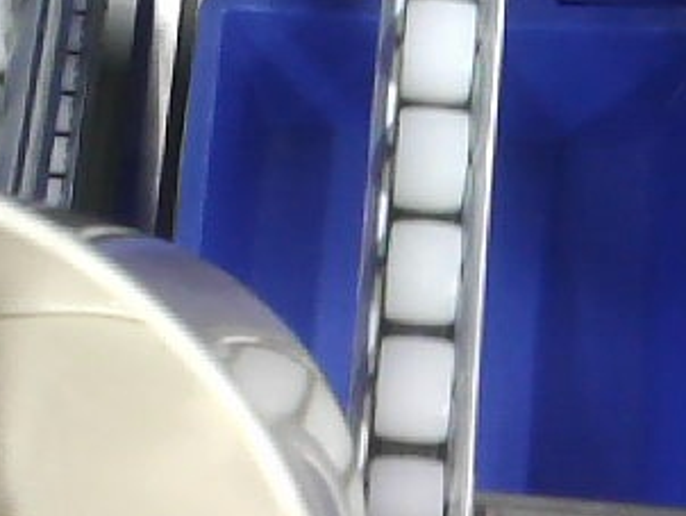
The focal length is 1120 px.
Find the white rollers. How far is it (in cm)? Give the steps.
Position in the image: (423, 178)
Opposite edges: (372, 218), (465, 225)
Apparent span = √((465 − 372)² + (225 − 218)²) = 93 px
True span ≈ 2.8 cm
Depth = focal length × true span ÷ apparent span = 1120 × 2.8 ÷ 93 = 33.7 cm
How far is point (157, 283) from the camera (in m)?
0.112
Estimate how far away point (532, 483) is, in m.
0.813
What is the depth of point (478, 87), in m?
0.343
